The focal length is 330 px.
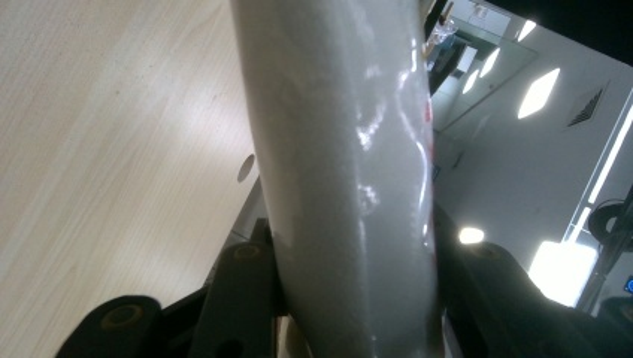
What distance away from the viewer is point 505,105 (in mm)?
4256

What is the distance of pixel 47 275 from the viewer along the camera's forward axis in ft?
0.759

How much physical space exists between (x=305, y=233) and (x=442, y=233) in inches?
1.40

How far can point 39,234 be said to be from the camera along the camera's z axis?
0.685 feet

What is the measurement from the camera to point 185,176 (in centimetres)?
36.3

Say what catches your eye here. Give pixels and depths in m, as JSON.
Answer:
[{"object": "bag", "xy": [351, 170], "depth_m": 0.059}]

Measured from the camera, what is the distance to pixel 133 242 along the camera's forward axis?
12.67 inches

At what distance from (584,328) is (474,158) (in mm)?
4802

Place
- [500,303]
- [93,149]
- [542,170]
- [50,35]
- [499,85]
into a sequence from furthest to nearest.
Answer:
[499,85]
[542,170]
[93,149]
[50,35]
[500,303]

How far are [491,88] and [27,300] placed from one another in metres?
4.873

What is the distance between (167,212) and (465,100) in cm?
455.6

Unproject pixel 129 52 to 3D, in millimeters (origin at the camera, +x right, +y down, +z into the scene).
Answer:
(-122, -82, 210)

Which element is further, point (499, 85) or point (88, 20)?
point (499, 85)

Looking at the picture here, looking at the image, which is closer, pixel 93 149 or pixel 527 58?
pixel 93 149

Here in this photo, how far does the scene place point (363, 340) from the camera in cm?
6.5

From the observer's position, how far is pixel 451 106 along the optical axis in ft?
13.996

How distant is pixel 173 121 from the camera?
0.293 metres

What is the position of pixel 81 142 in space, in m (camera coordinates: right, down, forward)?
(-0.150, -0.023, 0.206)
